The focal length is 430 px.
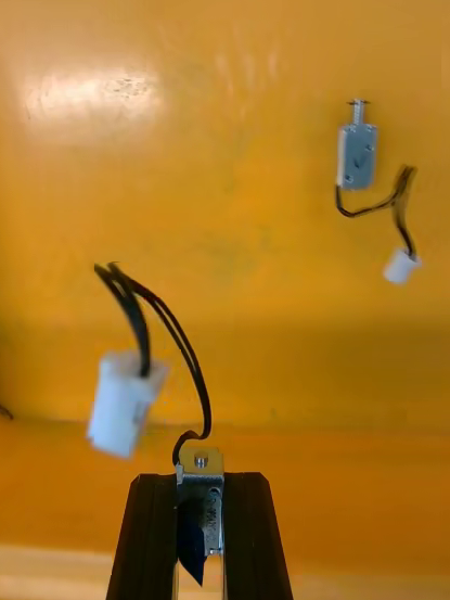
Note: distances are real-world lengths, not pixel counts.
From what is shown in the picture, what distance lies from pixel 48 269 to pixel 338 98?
0.133 meters

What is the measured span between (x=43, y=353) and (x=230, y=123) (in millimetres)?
132

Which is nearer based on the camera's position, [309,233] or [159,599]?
[159,599]

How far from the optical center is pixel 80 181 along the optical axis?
0.538 feet

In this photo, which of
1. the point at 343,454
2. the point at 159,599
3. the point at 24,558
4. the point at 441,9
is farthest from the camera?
the point at 343,454

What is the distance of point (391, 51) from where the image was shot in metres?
0.140

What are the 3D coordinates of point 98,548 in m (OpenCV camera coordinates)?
(-0.046, 0.090, 0.153)

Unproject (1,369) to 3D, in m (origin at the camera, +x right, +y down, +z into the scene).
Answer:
(-0.109, 0.034, 0.202)

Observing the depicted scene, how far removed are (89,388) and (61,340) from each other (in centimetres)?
2.8

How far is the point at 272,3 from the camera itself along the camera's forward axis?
5.39 inches

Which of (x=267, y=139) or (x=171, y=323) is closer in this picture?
(x=267, y=139)

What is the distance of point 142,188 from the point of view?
164mm

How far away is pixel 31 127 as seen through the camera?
157mm

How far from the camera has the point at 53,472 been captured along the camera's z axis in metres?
0.185

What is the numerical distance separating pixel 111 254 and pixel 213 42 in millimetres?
88

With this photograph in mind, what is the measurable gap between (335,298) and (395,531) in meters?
0.087

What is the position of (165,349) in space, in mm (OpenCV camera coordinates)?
(-27, 22, 191)

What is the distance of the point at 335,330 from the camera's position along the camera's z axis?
7.14 inches

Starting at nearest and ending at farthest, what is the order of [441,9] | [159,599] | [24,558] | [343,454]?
[159,599], [441,9], [24,558], [343,454]

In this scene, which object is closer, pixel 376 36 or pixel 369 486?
pixel 376 36

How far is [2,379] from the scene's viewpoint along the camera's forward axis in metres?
0.204

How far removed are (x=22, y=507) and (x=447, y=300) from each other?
0.621ft

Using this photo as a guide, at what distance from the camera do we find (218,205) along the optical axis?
0.539 feet
